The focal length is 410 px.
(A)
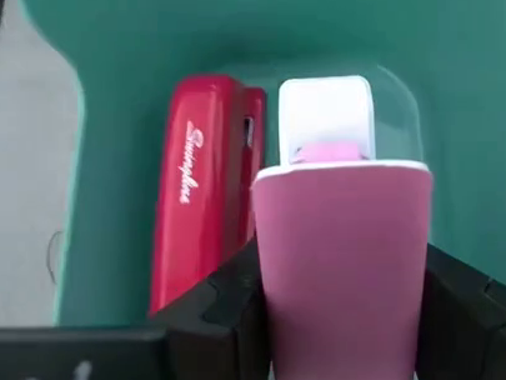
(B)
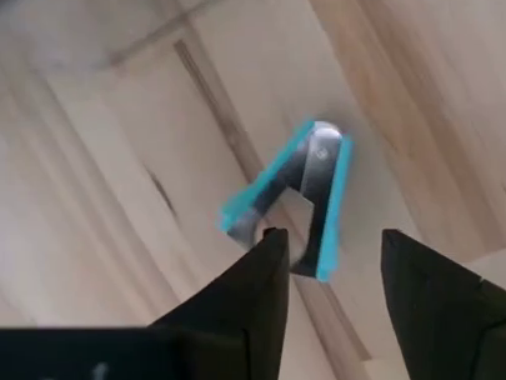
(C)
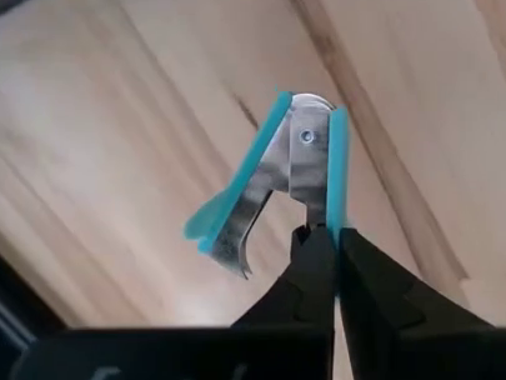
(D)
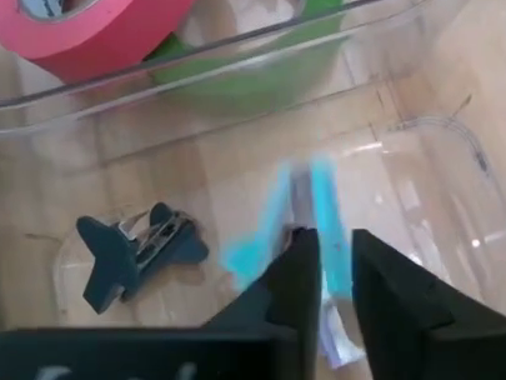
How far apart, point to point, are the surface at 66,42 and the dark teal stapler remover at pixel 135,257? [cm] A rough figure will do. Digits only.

10

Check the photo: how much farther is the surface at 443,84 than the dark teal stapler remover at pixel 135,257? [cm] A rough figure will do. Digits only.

4

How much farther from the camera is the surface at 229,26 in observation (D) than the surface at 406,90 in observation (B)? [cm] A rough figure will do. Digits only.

10

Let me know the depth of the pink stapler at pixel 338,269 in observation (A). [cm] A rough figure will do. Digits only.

7

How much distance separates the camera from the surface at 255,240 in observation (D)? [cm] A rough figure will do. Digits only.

20

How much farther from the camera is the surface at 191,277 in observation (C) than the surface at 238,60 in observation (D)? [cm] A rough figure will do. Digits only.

8

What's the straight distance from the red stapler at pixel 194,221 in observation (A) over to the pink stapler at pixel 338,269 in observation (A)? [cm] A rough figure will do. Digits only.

12

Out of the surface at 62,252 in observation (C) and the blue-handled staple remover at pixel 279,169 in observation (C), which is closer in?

blue-handled staple remover at pixel 279,169 in observation (C)

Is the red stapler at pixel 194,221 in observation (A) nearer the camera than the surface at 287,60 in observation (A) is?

yep

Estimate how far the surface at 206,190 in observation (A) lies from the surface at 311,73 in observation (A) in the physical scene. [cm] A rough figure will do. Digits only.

10

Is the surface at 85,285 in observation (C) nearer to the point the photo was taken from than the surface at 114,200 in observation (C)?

nope

